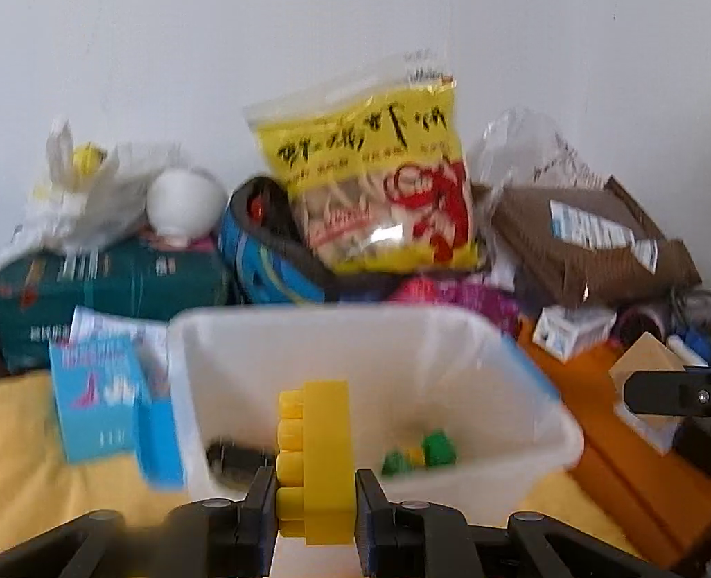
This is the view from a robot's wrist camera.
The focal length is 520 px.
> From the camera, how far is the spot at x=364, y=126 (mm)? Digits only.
636
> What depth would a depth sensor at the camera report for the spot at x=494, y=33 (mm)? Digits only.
700
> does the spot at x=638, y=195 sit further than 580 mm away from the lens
Yes
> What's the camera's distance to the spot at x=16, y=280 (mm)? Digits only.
464
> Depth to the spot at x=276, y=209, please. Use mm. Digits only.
625
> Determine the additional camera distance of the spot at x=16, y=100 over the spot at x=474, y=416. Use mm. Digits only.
69
